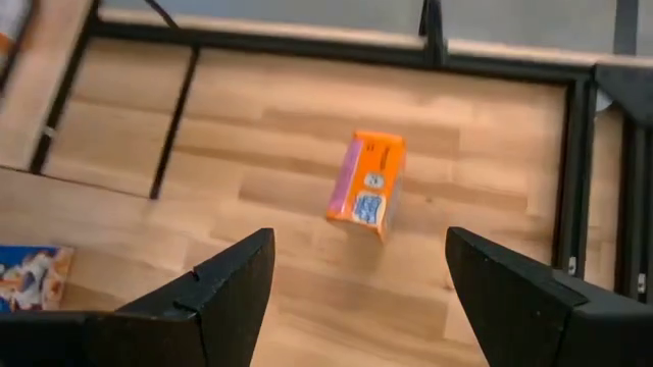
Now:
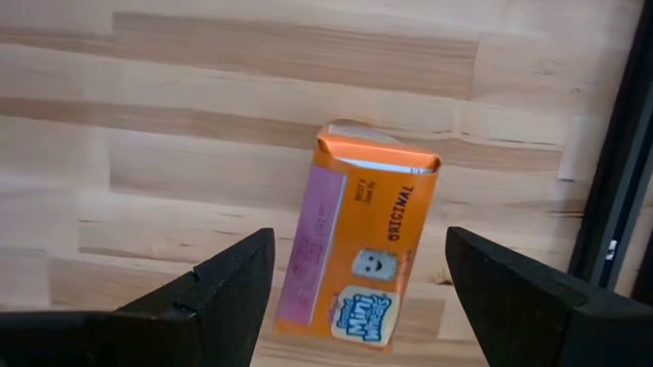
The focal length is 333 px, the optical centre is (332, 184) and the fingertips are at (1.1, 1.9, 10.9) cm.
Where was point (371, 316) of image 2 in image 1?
[372, 209]
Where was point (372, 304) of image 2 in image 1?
[372, 201]
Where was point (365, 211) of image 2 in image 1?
[370, 154]
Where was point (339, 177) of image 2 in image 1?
[360, 142]
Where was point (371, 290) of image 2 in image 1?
[372, 193]
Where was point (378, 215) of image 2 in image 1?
[375, 156]
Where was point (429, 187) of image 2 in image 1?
[399, 150]
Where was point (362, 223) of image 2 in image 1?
[369, 159]
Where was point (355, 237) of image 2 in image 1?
[366, 165]
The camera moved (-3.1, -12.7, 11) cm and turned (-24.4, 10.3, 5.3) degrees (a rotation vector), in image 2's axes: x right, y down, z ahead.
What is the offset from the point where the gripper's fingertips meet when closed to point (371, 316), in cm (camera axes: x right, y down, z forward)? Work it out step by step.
Same point in image 1: (372, 209)
Lens distortion: small
Corrected for the turn = (372, 209) rotated by (24.4, -10.3, -5.3) degrees = (307, 61)
Shift in y = 61 − 316 = -255 px
Pixels from centre = 61 − 184 = -123 px
Depth = (focal length × move down − pixels from centre × move ahead) / shift = (333 × (-12.7) − (-123) × 11) / (-255) = (-4229.1 − (-1353)) / (-255) = -2876.1 / (-255) = 11.3 cm
Right of the camera = (x − centre x) × depth / focal length = (371 − 332) × 11.3 / 333 = 1.3 cm
Down from the camera = (y − centre y) × depth / focal length = (316 − 184) × 11.3 / 333 = 4.5 cm
Offset = (right, down, depth) − fingertips = (1.3, 4.5, 11.3) − (1.1, 1.9, 10.9) = (0.2, 2.6, 0.4) cm
Between the fingers? no
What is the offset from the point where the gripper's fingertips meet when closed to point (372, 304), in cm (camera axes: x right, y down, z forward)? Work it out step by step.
Same point in image 1: (372, 201)
Lens distortion: small
Corrected for the turn = (372, 201) rotated by (24.4, -10.3, -5.3) degrees = (306, 52)
Shift in y = 52 − 304 = -252 px
Pixels from centre = 52 − 184 = -132 px
Depth = (focal length × move down − pixels from centre × move ahead) / shift = (333 × (-12.7) − (-132) × 11) / (-252) = (-4229.1 − (-1452)) / (-252) = -2777.1 / (-252) = 11.0 cm
Right of the camera = (x − centre x) × depth / focal length = (372 − 332) × 11.0 / 333 = 1.3 cm
Down from the camera = (y − centre y) × depth / focal length = (304 − 184) × 11.0 / 333 = 4.0 cm
Offset = (right, down, depth) − fingertips = (1.3, 4.0, 11.0) − (1.1, 1.9, 10.9) = (0.2, 2.1, 0.1) cm
Between the fingers? no
